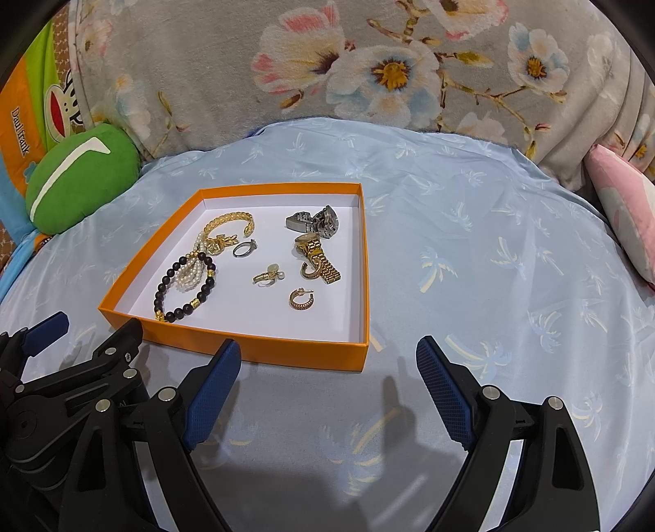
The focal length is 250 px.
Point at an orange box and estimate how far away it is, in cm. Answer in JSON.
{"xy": [262, 351], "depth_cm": 13.5}
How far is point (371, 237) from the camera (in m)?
0.246
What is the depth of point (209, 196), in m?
0.290
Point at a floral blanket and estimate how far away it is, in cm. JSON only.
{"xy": [369, 69], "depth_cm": 34.0}
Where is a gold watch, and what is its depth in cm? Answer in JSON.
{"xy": [317, 256], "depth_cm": 21.5}
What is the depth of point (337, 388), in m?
0.136
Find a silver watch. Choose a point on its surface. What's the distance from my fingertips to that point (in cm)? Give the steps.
Where the fingertips would meet: pixel (331, 345), depth ≈ 12.9 cm
Silver watch: pixel (315, 223), depth ≈ 25.0 cm
Forward = object depth − fingertip depth = 25.0 − 12.9 = 12.1 cm
Right of the fingertips ≈ -1.5 cm
Down from the fingertips ≈ -8.8 cm
Total distance = √(forward² + right² + down²) = √(12.1² + (-1.5)² + (-8.8)²) = 15.0 cm
